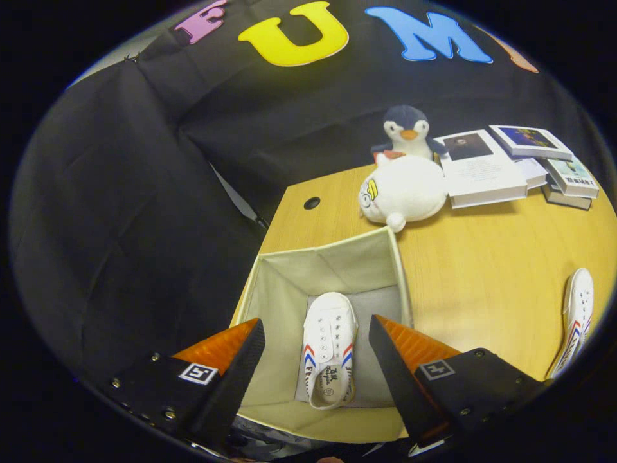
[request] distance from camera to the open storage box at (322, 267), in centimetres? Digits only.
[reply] 30.3
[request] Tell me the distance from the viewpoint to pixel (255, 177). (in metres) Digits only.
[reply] 0.907
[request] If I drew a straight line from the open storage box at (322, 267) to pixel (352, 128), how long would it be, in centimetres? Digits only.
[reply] 59.0
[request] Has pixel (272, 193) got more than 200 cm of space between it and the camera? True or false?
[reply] false
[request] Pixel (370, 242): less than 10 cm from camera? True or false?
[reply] false
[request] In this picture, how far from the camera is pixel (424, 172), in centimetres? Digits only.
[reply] 35.2
